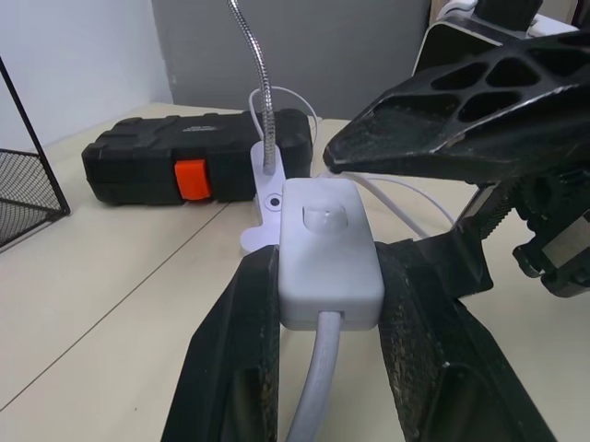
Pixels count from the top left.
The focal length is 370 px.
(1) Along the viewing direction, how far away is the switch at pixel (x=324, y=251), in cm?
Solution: Around 8.5 cm.
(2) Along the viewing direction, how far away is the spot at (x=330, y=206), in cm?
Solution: Around 10.1 cm.
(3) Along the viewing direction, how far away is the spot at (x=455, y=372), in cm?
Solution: Around 5.9 cm.
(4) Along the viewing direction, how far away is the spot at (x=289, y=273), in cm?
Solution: Around 8.3 cm.
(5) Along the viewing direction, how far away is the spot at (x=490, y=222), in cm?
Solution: Around 13.1 cm.
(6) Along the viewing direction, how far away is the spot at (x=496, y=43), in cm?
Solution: Around 12.2 cm.
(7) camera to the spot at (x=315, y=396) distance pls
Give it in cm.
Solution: Around 7.4 cm.
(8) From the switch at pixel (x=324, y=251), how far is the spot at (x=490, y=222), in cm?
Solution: Around 7.9 cm.
